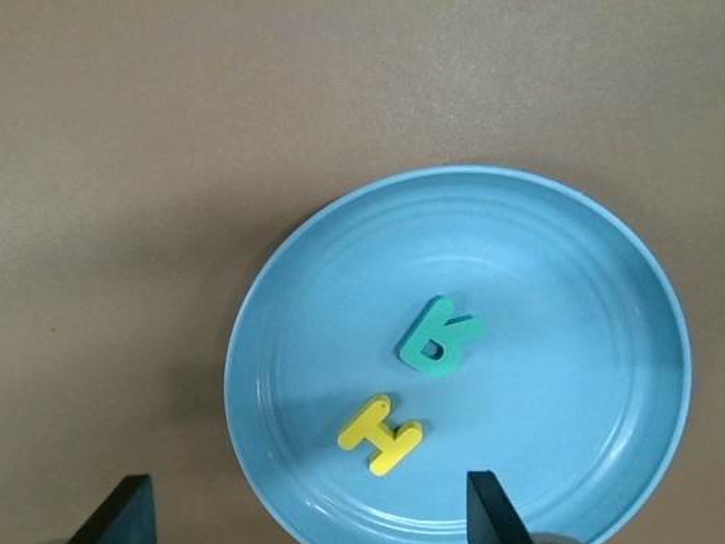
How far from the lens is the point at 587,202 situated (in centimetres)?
20.5

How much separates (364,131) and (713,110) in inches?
5.64

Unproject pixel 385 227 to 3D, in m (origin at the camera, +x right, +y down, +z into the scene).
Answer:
(0.009, -0.019, 0.226)

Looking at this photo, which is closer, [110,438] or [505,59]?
[505,59]

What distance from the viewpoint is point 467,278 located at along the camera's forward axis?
0.768 ft

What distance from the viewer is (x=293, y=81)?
222mm

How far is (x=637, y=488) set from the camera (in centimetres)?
23.4

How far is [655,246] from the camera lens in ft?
0.77

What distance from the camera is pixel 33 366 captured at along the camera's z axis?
0.820ft

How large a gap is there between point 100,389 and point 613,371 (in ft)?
0.79

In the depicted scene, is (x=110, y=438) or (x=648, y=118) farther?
(x=110, y=438)

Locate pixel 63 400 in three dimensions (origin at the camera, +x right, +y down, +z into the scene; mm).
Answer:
(-147, 63, 253)

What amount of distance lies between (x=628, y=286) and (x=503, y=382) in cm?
6.8

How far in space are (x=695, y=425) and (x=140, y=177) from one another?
11.03 inches

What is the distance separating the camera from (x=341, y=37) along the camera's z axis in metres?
0.22

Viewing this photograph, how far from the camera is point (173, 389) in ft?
0.83

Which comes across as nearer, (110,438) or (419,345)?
(419,345)
